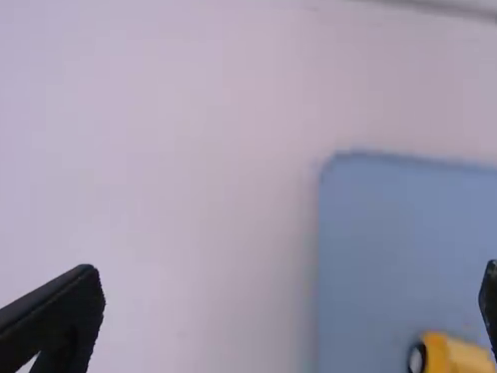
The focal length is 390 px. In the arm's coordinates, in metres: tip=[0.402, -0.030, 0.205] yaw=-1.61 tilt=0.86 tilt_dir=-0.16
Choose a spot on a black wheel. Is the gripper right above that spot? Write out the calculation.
Black wheel: pixel (417, 360)
Where the gripper would land: (251, 299)
Error right in the image ~ 0.131 m
Error up in the image ~ -0.047 m
Image right, in the arm's axes = (cos(yaw), sin(yaw)) = (cos(-1.61), sin(-1.61)) = (-0.039, -0.999)
Image up, in the arm's axes = (-sin(yaw), cos(yaw)) = (0.999, -0.039)
Move = error right * image right + error up * image up = 0.131 * (-0.039, -0.999) + (-0.047) * (0.999, -0.039) = (-0.052, -0.129) m
Goal = tip + move = (0.402, -0.030) + (-0.052, -0.129) = (0.350, -0.159) m
Distance to move = sqrt((-0.052)**2 + (-0.129)**2) = 0.139 m
Lined up (within 0.02 m)? 0.139 >= 0.02, so no
